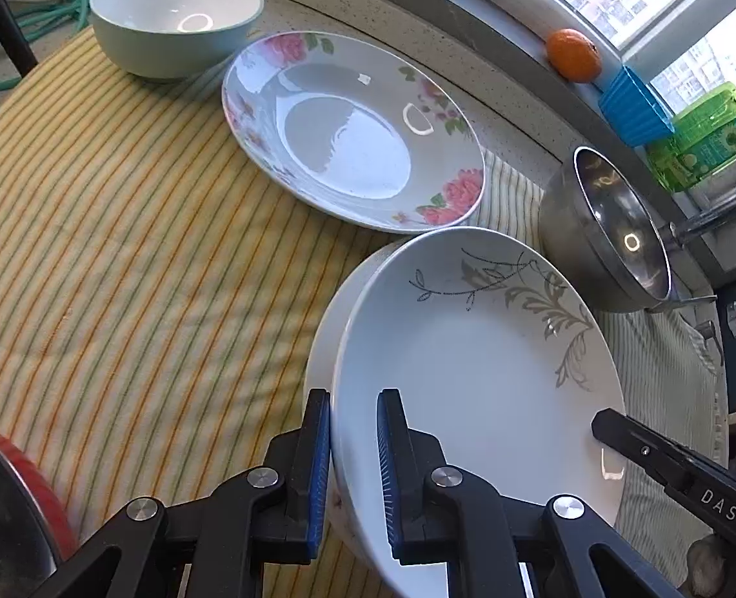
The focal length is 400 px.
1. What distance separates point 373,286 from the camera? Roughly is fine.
I'd say 14cm.
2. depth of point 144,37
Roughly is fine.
About 15cm.
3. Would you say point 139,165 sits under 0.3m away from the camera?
yep
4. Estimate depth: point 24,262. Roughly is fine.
The depth is 14cm.
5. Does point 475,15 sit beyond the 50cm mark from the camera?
nope
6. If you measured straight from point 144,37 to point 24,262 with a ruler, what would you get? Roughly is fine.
Roughly 13cm.
